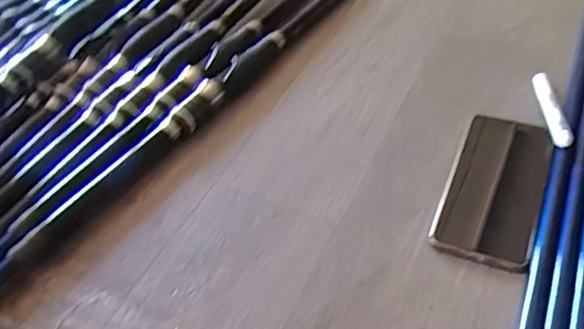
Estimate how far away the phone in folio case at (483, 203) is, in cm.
45.2
